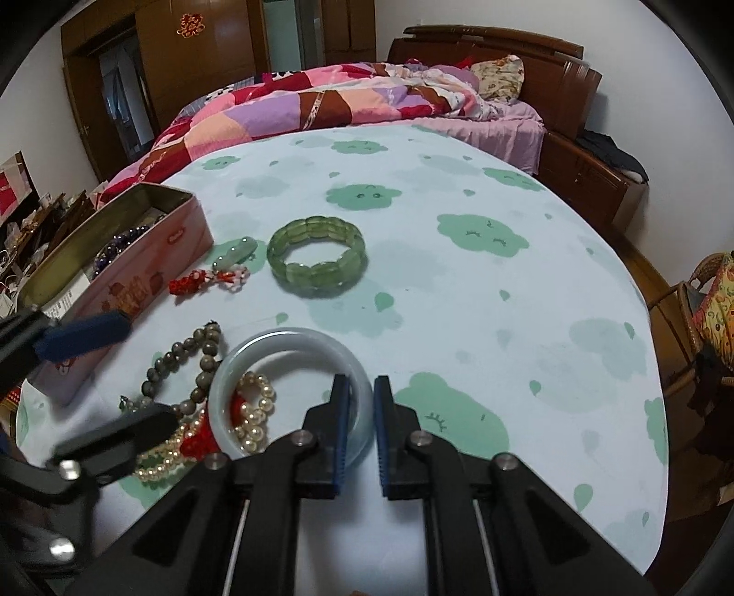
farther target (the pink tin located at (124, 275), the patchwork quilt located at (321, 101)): the patchwork quilt
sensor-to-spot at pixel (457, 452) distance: 70 millimeters
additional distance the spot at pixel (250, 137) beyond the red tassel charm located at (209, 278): 528 millimeters
